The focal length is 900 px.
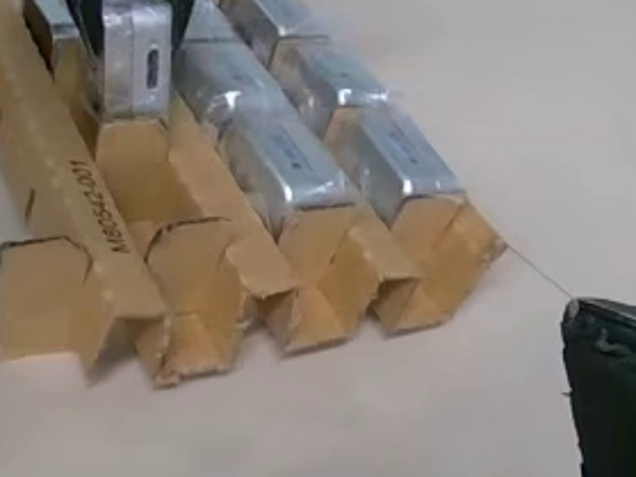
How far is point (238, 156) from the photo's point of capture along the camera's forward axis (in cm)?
30.4

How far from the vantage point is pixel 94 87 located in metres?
0.300

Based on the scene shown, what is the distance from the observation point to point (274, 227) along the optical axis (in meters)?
0.287

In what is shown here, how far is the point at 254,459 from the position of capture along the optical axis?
0.267 m

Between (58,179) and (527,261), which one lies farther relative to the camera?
(527,261)

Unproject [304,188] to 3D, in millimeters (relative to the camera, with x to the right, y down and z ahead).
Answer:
(-5, -16, 290)

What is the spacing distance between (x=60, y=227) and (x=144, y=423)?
0.065m

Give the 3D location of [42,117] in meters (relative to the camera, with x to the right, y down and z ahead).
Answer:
(-0.092, -0.041, 0.293)

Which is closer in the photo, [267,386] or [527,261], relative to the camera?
[267,386]

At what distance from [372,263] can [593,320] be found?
0.193 m

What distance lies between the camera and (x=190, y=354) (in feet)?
0.889

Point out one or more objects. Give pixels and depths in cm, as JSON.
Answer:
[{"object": "tray", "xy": [69, 213], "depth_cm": 26.5}]

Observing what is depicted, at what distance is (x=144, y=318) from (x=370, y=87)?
147 millimetres

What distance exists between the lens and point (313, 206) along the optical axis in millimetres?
289

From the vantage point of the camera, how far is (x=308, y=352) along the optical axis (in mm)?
307

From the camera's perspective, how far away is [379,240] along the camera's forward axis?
11.89 inches

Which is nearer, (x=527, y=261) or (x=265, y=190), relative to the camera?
(x=265, y=190)

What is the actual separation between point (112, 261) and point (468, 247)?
12.3cm
